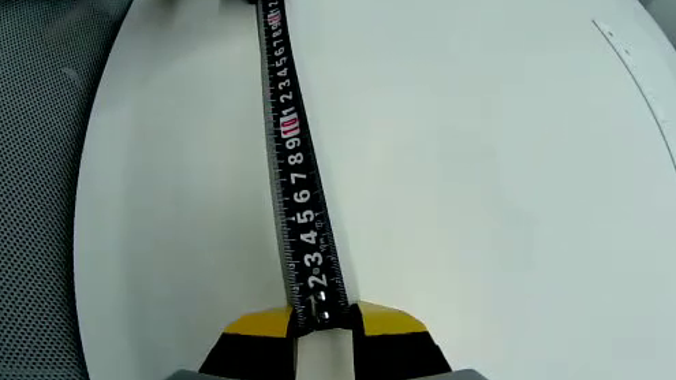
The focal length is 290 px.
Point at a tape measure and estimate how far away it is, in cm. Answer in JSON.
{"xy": [307, 248], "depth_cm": 12.5}
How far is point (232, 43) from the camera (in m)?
0.196
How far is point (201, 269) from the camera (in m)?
0.135
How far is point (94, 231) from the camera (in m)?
0.145
